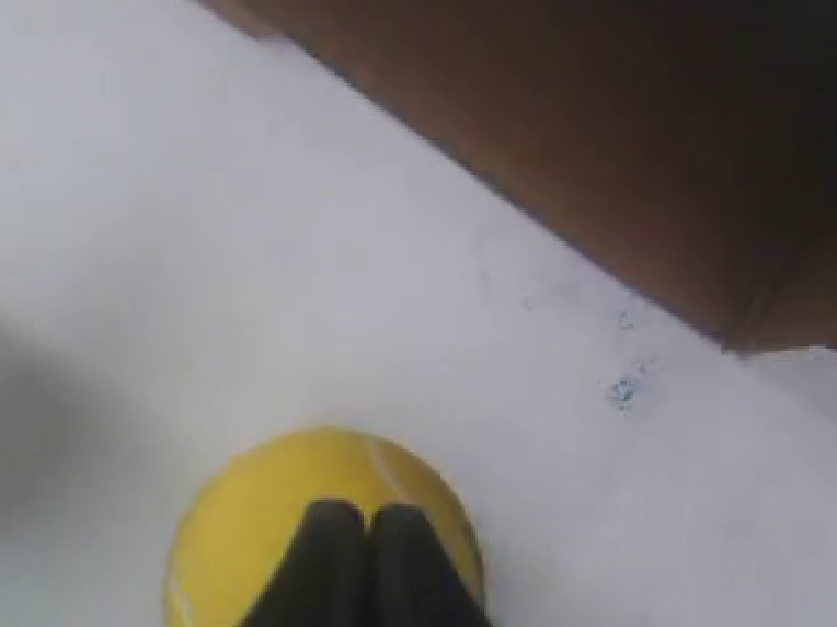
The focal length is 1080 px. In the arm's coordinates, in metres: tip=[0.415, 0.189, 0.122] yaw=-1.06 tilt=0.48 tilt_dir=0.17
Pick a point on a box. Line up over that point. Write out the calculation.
Box: at (684, 62)
Going straight down, the gripper lands at: (263, 497)
Gap right in the picture ≈ 0.092 m
Gap up in the picture ≈ 0.100 m
Picture right, in the arm's axes = (cos(yaw), sin(yaw)) = (cos(-1.06), sin(-1.06)) = (0.489, -0.872)
Picture up, in the arm's axes = (-sin(yaw), cos(yaw)) = (0.872, 0.489)
Move = gap right × picture right + gap up × picture up = 0.092 × (0.489, -0.872) + 0.100 × (0.872, 0.489) = (0.132, -0.031) m
New position = tip + move = (0.415, 0.189) + (0.132, -0.031) = (0.547, 0.158) m
Distance to move = √(0.132² + (-0.031)²) = 0.136 m
Lined up before the move (within 0.02 m)? 0.136 ≥ 0.02, so no
